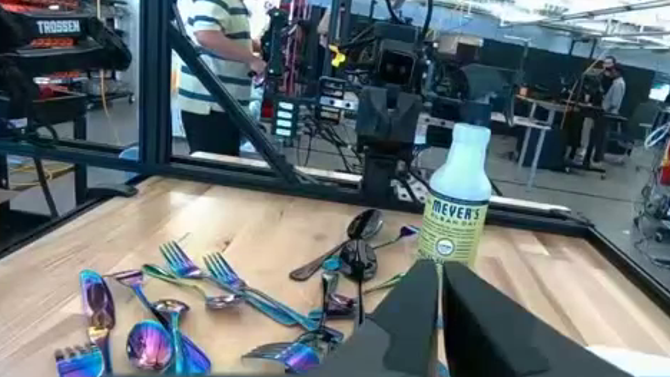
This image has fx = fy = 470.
For alignment with the iridescent spoon @ 149,344, what lateral step should the arm take?
(1) 7.6 inches to the left (2) 7.6 inches to the right
Answer: (1) 7.6 inches to the left
How far away along the pointing direction is the fork @ 79,359 from the gripper fingertips?
(1) 6.5 inches (2) 3.3 inches
Answer: (1) 6.5 inches
How far is the iridescent spoon @ 149,344 from me, looking through this camera?
(1) 8.2 inches (2) 13.5 inches
Answer: (2) 13.5 inches
How much lateral travel brings the tool tip in line with the fork @ 79,359?
(1) 9.1 inches to the right (2) 9.1 inches to the left
Answer: (2) 9.1 inches to the left
